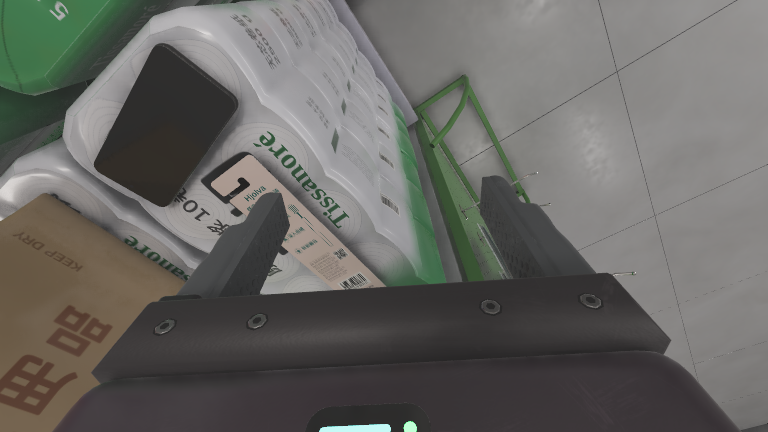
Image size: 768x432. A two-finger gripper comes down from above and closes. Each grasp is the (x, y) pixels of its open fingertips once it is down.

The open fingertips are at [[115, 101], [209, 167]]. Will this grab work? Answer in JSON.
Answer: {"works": true}

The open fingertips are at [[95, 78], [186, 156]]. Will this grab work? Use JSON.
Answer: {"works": false, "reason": "finger_hits_object"}

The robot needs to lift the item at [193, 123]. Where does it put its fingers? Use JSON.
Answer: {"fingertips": [[115, 99], [212, 164]]}

